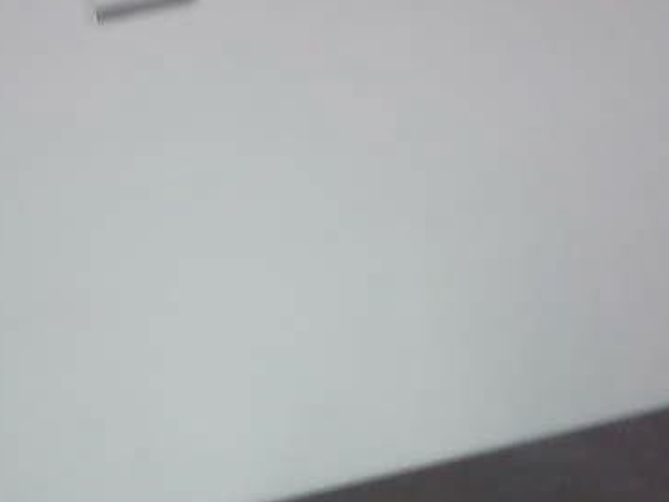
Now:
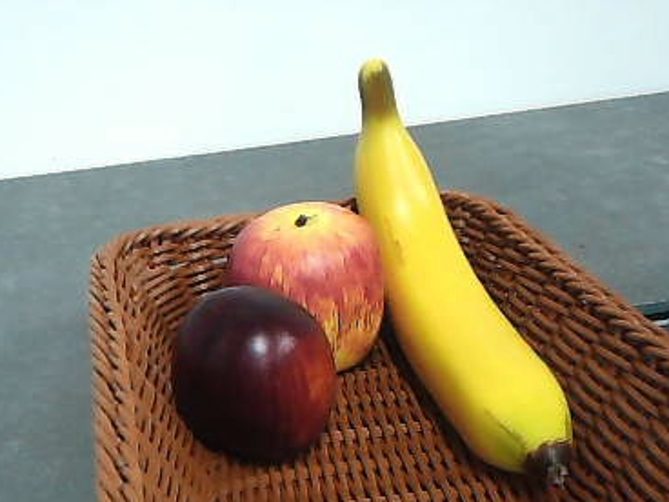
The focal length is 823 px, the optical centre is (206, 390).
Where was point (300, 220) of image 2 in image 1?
out of view
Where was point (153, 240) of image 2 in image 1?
out of view
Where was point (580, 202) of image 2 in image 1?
out of view
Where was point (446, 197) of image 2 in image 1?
out of view
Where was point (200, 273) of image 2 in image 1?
out of view
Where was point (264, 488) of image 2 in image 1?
out of view
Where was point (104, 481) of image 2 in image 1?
out of view
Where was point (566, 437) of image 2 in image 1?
out of view
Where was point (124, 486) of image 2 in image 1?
out of view
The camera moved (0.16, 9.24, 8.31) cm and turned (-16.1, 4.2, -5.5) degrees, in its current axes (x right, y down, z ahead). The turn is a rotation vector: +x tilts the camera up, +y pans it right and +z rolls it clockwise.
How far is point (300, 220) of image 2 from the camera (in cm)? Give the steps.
In image 1: out of view, so can't triangulate
Estimated depth ≈ 34.7 cm
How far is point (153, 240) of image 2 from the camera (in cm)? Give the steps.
In image 1: out of view, so can't triangulate
Estimated depth ≈ 40.2 cm
